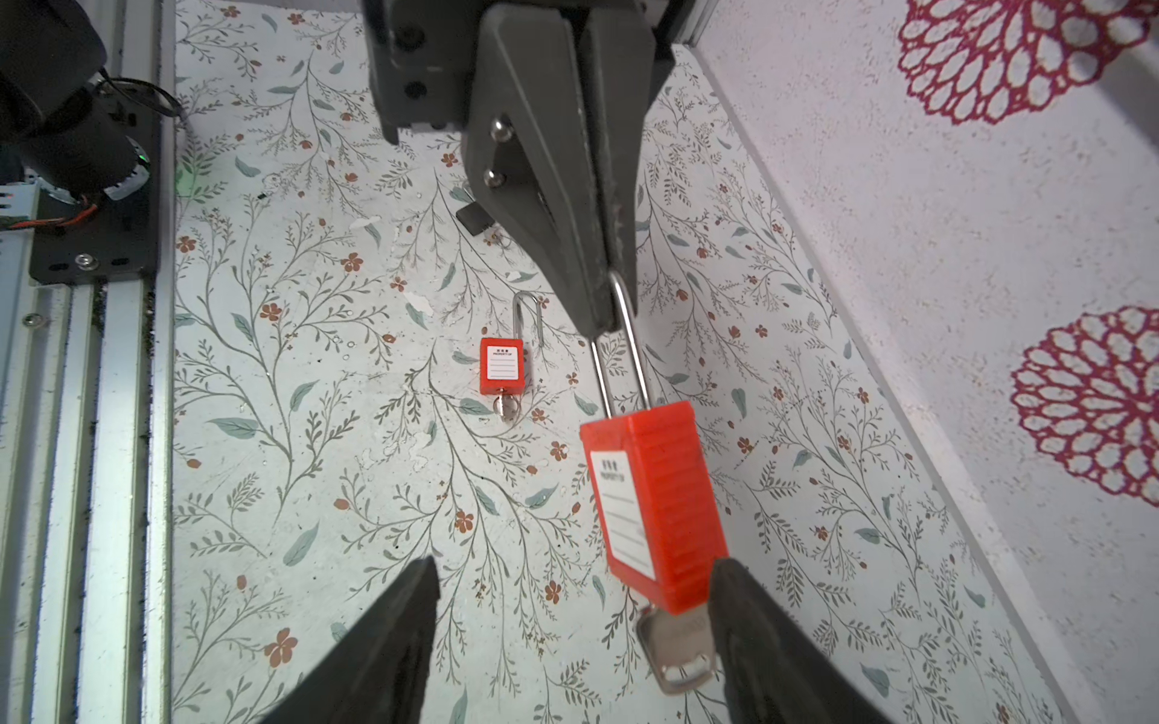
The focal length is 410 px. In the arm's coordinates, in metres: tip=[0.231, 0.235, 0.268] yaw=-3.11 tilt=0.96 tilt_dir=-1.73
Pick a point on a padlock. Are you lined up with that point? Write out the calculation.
Padlock: at (501, 353)
Going straight down, the gripper lands at: (484, 572)
Gap right in the image ≈ -0.003 m
Gap up in the image ≈ 0.167 m
Image right, in the arm's axes = (cos(yaw), sin(yaw)) = (cos(-3.11), sin(-3.11)) = (-1.000, -0.032)
Image up, in the arm's axes = (-sin(yaw), cos(yaw)) = (0.032, -1.000)
Move = gap right × image right + gap up × image up = -0.003 × (-1.000, -0.032) + 0.167 × (0.032, -1.000) = (0.008, -0.167) m
Target = tip + move = (0.231, 0.235) + (0.008, -0.167) = (0.239, 0.068) m
Distance to move = √(0.008² + (-0.167)²) = 0.167 m
Lined up (within 0.02 m)? 0.167 ≥ 0.02, so no
